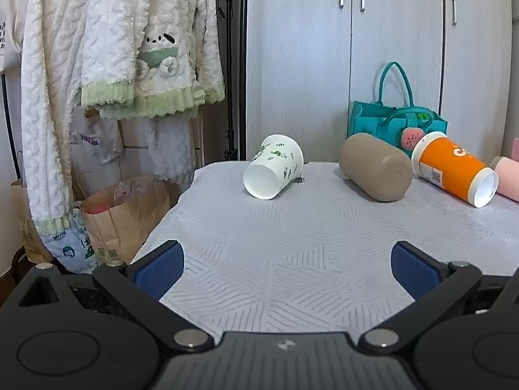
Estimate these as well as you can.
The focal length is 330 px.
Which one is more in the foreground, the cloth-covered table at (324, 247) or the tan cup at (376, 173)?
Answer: The cloth-covered table.
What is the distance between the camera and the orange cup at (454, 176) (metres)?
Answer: Approximately 0.428 metres.
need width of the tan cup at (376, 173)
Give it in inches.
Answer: Approximately 3.0 inches.
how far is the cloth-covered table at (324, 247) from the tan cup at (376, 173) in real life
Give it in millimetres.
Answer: Approximately 137 millimetres.
